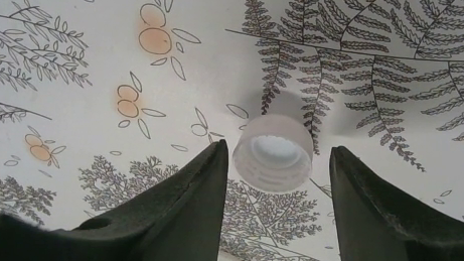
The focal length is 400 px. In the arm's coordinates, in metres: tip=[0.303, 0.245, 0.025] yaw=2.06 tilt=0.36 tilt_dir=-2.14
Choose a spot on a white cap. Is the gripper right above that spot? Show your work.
White cap: at (273, 153)
Where the gripper would land: (280, 144)
Error right in the picture ≈ -0.002 m
Error up in the picture ≈ -0.004 m
Picture right, in the arm's axes = (cos(yaw), sin(yaw)) = (cos(2.06), sin(2.06)) = (-0.470, 0.883)
Picture up, in the arm's axes = (-sin(yaw), cos(yaw)) = (-0.883, -0.470)
Move = error right · picture right + error up · picture up = -0.002 · (-0.470, 0.883) + (-0.004) · (-0.883, -0.470) = (0.004, 0.000) m
New position = tip + move = (0.303, 0.245) + (0.004, 0.000) = (0.307, 0.245) m
Distance to move = √(0.004² + 0.000²) = 0.004 m
Lined up (within 0.02 m)? 0.004 < 0.02, so yes
